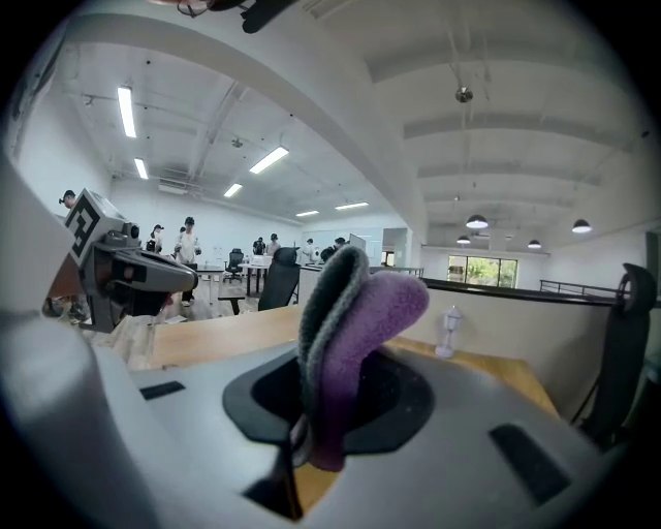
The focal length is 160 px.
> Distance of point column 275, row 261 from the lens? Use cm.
144.5 cm
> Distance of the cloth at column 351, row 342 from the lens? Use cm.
6.1 cm
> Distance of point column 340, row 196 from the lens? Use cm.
524.1 cm
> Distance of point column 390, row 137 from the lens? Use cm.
207.2 cm
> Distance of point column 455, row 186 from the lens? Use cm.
328.0 cm
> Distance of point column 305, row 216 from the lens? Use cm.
554.6 cm
